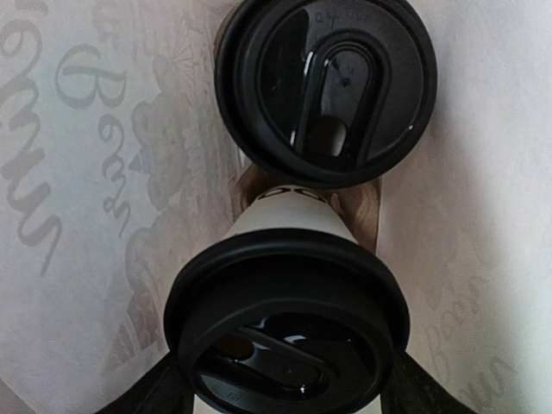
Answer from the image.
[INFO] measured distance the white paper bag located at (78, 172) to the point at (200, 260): 0.044 m
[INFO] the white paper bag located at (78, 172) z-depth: 0.066 m
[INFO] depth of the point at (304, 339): 0.077 m
